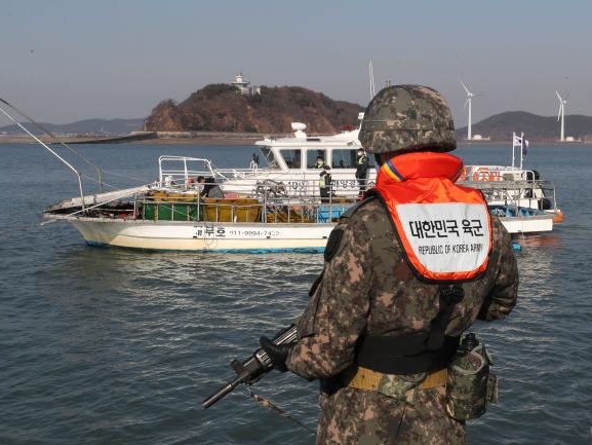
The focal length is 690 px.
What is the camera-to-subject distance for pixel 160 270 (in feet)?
58.7

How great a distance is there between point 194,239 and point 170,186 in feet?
6.80

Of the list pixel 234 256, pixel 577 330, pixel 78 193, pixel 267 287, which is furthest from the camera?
pixel 78 193

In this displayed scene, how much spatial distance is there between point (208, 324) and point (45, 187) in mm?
37973

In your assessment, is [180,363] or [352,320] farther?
[180,363]

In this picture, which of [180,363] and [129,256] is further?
[129,256]

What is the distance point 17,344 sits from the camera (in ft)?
38.5

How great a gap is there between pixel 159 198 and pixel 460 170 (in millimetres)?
16952

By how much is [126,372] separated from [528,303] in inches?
351

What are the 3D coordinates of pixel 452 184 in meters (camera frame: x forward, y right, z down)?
(3.02, 0.69, -0.17)

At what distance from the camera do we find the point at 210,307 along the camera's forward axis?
47.0ft

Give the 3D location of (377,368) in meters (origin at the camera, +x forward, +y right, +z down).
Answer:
(2.92, 0.34, 0.61)

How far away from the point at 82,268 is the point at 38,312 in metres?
4.67

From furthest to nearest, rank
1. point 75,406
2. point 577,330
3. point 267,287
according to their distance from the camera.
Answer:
point 267,287 > point 577,330 > point 75,406

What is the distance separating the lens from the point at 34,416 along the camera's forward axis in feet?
28.5

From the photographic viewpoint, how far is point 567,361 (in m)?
10.9

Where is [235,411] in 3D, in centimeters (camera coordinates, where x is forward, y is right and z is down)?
(884, -77, 241)

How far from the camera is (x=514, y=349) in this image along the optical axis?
11552 millimetres

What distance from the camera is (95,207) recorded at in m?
19.6

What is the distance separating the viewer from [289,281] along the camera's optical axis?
16.9m

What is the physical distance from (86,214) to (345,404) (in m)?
18.4

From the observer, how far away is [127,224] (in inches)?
765

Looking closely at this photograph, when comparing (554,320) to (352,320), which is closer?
(352,320)
